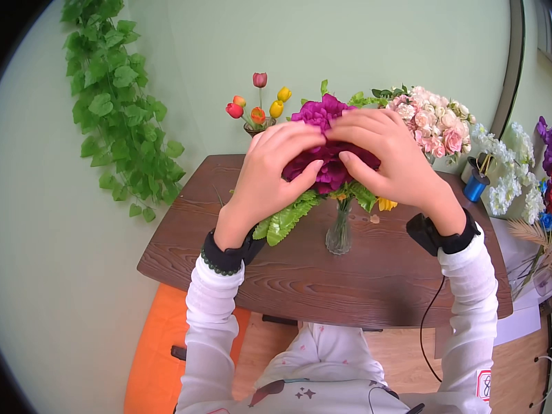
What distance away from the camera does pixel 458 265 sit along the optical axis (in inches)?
7.12

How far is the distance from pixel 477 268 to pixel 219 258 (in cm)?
33.6

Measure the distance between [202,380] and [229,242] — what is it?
19.7cm

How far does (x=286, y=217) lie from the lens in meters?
0.267

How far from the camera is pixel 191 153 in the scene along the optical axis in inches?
36.19

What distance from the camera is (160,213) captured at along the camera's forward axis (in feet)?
2.708

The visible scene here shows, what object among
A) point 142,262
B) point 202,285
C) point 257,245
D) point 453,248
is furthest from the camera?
point 142,262

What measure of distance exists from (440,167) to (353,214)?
47.0 cm

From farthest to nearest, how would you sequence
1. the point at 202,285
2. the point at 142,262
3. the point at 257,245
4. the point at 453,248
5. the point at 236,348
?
the point at 236,348 → the point at 142,262 → the point at 257,245 → the point at 202,285 → the point at 453,248

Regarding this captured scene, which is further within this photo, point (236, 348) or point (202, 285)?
point (236, 348)

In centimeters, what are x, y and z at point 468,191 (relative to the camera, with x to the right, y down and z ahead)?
(71.8, -7.0, 55.0)

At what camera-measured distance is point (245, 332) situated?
104.2 cm

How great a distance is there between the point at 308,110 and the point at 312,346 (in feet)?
2.007

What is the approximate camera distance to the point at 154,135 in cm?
65.4

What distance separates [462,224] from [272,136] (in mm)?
243

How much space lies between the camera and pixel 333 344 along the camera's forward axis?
19.28 inches

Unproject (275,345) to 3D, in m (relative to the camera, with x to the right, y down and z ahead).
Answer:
(-0.021, 0.784, 1.019)

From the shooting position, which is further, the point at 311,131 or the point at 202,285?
the point at 202,285

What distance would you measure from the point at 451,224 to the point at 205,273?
31.0cm

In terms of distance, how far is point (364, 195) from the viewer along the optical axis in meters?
0.232

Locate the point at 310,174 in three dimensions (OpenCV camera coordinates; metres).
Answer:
(0.038, -0.036, 0.233)

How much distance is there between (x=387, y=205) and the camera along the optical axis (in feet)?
0.906
